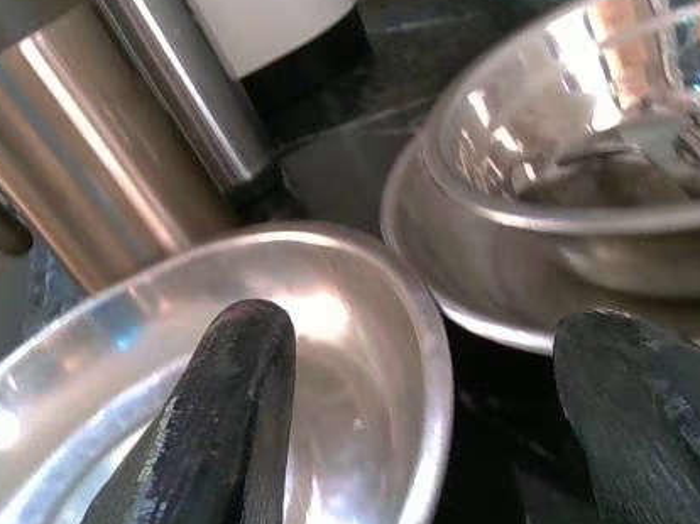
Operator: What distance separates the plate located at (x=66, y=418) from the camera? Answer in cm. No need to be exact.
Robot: 24
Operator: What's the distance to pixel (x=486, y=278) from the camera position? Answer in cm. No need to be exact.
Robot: 19
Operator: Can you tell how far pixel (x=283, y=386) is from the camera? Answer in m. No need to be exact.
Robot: 0.08
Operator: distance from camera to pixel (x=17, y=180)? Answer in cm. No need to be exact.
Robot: 28
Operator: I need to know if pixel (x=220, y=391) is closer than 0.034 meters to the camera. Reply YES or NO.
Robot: NO.
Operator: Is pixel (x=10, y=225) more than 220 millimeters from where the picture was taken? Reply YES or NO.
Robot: YES.
